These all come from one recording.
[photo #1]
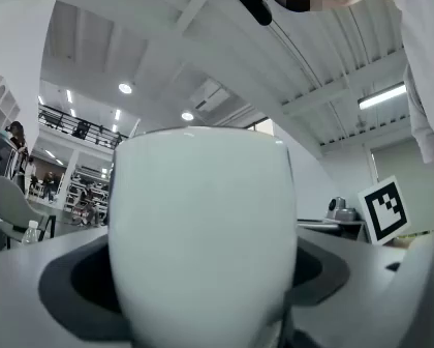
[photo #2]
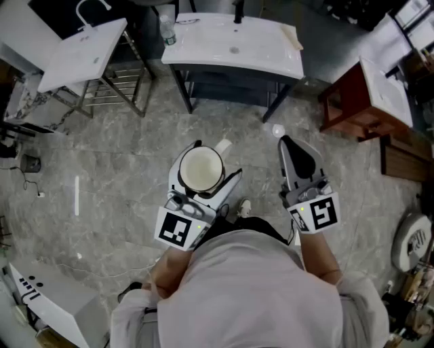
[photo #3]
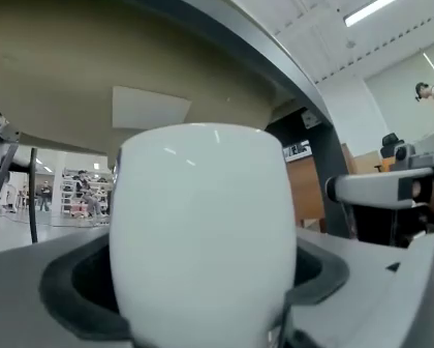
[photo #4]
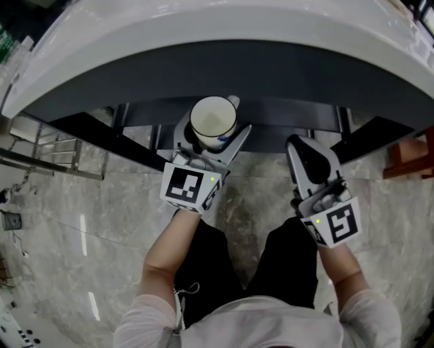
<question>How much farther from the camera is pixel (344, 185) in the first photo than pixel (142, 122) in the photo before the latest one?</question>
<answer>2.83 m</answer>
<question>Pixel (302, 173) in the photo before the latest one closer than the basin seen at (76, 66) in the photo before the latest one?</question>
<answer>No</answer>
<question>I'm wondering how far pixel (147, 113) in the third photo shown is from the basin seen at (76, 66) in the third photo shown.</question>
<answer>0.08 m</answer>
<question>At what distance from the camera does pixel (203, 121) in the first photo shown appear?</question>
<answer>7.07 m</answer>
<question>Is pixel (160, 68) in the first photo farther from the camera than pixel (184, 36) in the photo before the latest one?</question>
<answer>Yes</answer>
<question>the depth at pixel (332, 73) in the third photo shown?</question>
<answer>2.77 m</answer>
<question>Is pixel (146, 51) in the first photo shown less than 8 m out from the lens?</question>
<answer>Yes</answer>
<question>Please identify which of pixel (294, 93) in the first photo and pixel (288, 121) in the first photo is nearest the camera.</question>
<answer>Pixel (294, 93) in the first photo</answer>
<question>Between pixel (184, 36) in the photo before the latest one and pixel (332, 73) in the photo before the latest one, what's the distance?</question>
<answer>4.37 m</answer>
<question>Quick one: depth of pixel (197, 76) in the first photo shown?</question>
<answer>4.97 m</answer>
